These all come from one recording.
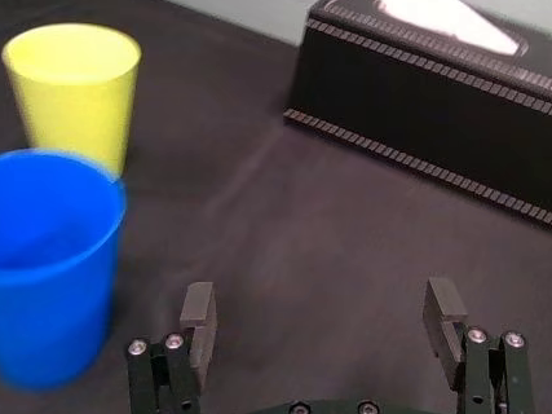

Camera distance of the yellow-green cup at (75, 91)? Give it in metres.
Depth: 0.246 m.
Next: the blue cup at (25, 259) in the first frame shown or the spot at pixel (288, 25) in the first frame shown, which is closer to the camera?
Looks like the blue cup at (25, 259) in the first frame shown.
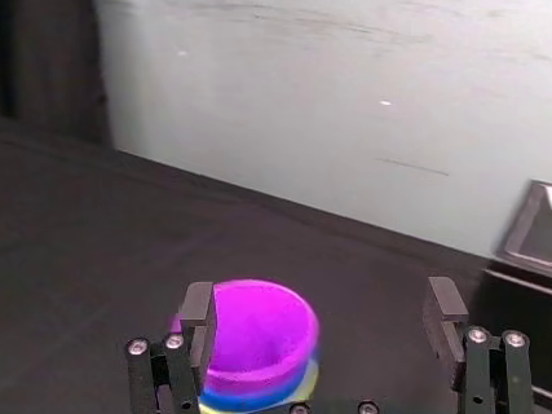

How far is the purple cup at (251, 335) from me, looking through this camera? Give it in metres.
Around 0.267 m.
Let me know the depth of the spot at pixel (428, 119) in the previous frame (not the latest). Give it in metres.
The depth is 0.343 m.
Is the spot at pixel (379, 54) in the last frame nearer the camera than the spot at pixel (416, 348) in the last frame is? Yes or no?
No
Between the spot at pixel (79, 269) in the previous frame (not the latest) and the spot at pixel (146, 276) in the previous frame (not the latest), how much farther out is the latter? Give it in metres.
Depth difference is 0.100 m.
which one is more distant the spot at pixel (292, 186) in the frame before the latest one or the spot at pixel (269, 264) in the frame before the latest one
The spot at pixel (292, 186) in the frame before the latest one is the more distant one.
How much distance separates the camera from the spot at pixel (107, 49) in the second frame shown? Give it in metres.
Maybe 1.034 m.
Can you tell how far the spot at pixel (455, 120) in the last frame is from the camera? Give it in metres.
It's about 0.683 m away.
